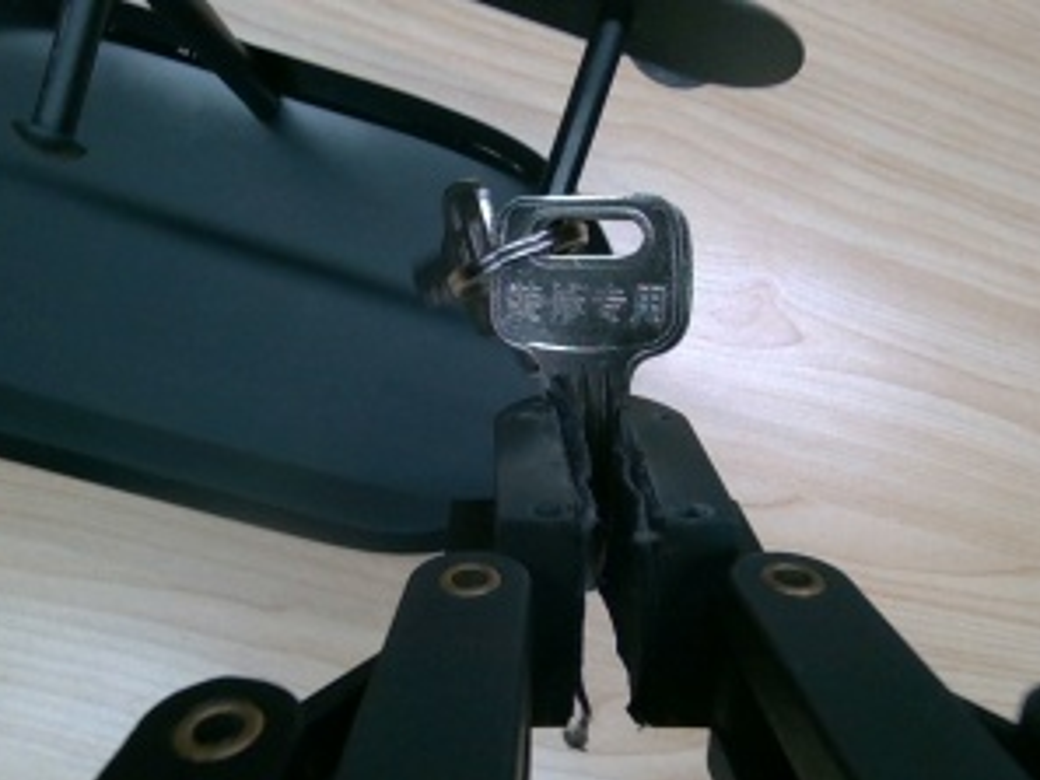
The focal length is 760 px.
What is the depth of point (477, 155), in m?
0.282
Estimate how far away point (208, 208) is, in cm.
27.6
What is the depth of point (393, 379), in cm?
28.5
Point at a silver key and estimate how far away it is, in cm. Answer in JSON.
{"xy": [590, 309], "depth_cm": 10.7}
